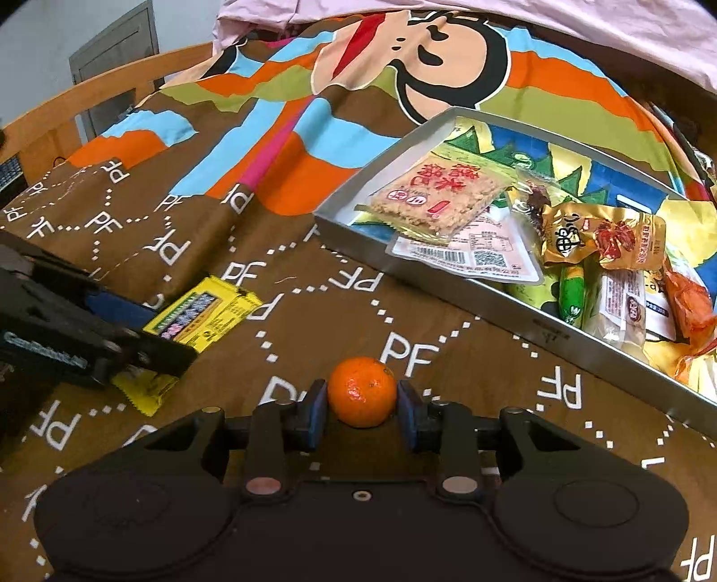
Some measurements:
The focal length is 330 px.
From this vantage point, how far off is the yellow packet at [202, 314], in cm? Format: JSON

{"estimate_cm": 19.3}

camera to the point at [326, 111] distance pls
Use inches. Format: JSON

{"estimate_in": 11.7}

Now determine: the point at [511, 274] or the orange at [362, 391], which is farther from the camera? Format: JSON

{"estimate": "point at [511, 274]"}

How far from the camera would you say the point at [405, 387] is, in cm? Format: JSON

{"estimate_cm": 12.7}

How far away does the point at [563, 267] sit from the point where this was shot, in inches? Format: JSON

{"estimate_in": 8.1}

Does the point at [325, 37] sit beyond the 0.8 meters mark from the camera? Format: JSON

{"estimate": false}

